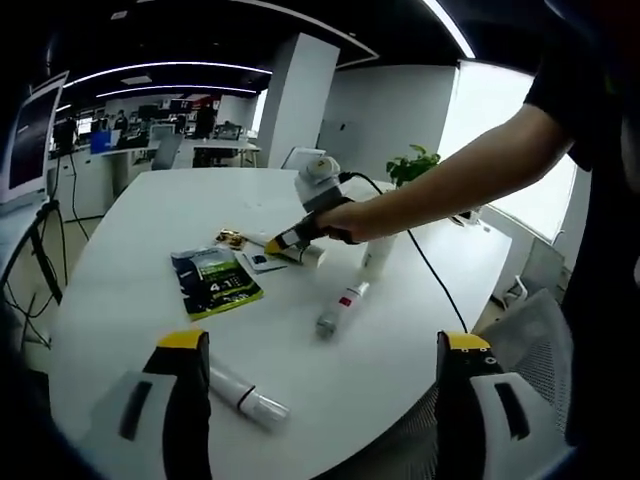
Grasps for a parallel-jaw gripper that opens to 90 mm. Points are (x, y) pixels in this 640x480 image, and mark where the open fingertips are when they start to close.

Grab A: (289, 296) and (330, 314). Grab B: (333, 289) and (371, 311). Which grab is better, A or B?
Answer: B

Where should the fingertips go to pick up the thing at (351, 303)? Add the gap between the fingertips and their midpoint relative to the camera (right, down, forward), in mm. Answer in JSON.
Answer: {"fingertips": [[331, 302], [357, 317]], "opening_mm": 46, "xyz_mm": [29, 104, 298]}

